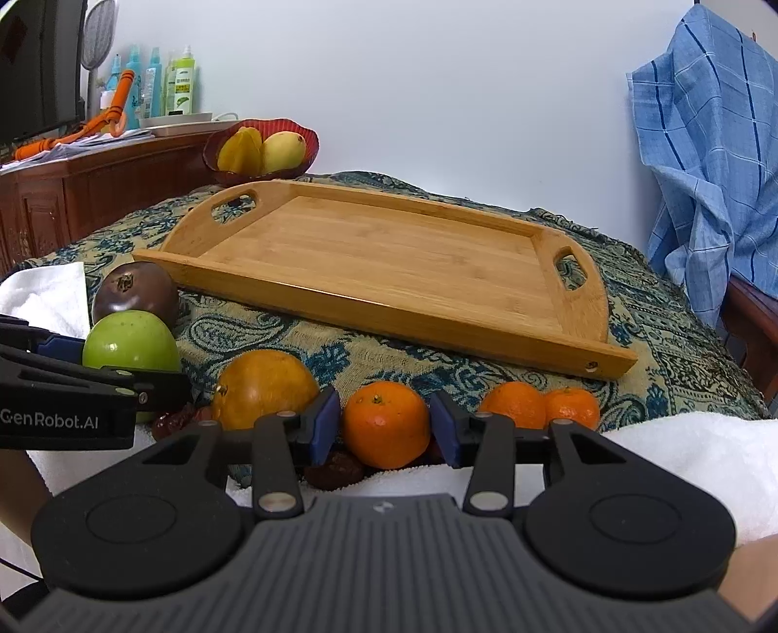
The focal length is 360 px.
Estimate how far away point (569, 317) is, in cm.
24.8
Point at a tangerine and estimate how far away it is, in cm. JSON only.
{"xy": [387, 424], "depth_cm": 13.0}
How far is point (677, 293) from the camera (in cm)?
40.9
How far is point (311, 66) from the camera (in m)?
0.69
